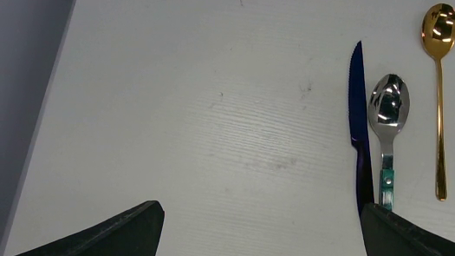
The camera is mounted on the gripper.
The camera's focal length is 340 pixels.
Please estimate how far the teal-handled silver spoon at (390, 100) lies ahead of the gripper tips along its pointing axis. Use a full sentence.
Only counting the approach direction, the teal-handled silver spoon at (390, 100) is forward of the fingertip plane by 18.7cm.
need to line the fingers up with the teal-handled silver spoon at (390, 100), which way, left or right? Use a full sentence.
The teal-handled silver spoon at (390, 100) is positioned to the gripper's right.
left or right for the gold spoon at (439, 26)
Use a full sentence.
Relative to the end effector, the gold spoon at (439, 26) falls on the right.
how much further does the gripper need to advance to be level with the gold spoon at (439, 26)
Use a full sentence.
The forward offset of the gold spoon at (439, 26) from the gripper's fingertips along the gripper's axis is 25.9cm.
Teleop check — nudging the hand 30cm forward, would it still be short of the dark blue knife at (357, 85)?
No.
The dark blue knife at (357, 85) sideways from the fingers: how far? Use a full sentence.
The TCP must translate sideways to align with the dark blue knife at (357, 85), by 9.4cm to the right.
